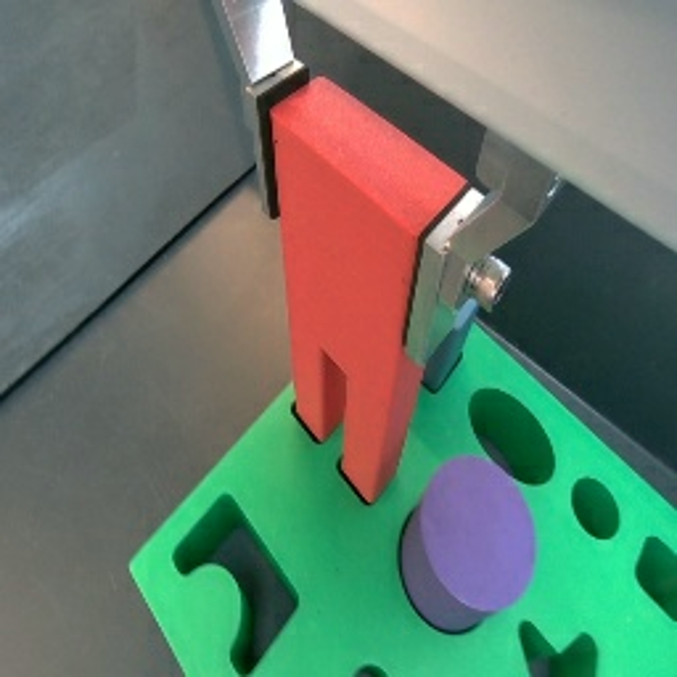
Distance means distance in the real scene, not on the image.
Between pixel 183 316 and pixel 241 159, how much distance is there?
0.140 metres

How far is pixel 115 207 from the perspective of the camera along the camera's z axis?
343 mm

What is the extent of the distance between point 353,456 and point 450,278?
0.118 meters

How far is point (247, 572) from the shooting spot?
0.842ft

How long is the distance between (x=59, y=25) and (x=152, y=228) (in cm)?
13.4

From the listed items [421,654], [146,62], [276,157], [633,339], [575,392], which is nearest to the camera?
[276,157]

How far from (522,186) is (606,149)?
25 millimetres

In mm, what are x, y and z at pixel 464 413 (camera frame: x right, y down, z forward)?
(83, 35, 256)

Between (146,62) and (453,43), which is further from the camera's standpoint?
(146,62)

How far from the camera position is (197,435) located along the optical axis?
0.297 meters

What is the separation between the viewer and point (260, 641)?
0.240 metres

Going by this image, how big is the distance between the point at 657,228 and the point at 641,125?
1.3 cm

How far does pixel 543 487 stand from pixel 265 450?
16.2 centimetres

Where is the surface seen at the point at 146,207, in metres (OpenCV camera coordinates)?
(-0.160, -0.086, 0.357)

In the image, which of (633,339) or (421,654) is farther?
(633,339)

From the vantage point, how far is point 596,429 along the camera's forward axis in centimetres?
30.7

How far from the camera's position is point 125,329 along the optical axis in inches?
13.11

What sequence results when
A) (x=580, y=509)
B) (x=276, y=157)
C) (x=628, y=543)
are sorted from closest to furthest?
(x=276, y=157)
(x=628, y=543)
(x=580, y=509)

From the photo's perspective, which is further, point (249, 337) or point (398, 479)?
point (249, 337)

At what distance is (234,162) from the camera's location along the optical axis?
402 millimetres

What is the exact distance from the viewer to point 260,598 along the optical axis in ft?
0.820

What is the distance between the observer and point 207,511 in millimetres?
227

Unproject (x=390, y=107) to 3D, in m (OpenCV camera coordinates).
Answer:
(0.048, -0.140, 0.330)
